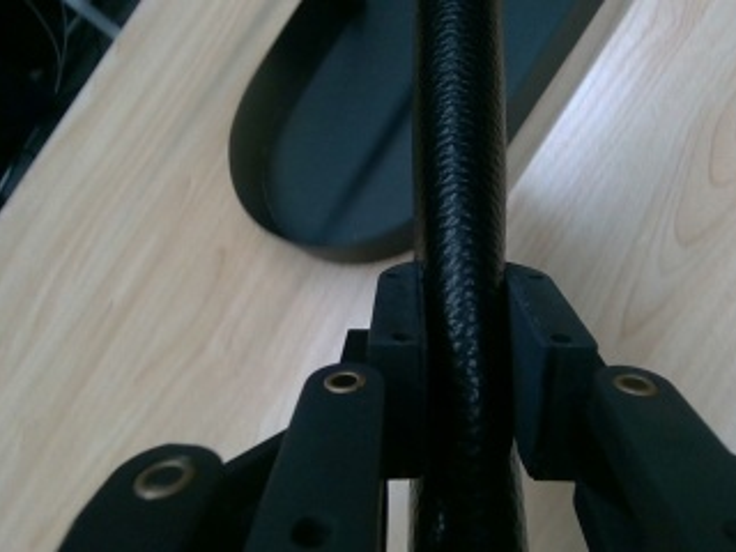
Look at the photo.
1. From the camera, how far is the spot at (665, 302)?
19.7 centimeters from the camera.
2. Which would the camera see as farther away: the spot at (369, 215) or the spot at (711, 270)?
The spot at (369, 215) is more distant.
3. Which is nearest the camera out of the spot at (571, 113) and the spot at (226, 396)?
The closer one is the spot at (571, 113).
4. Please tell me the depth of the spot at (408, 132) as seen from the camera.
About 27.7 centimeters.
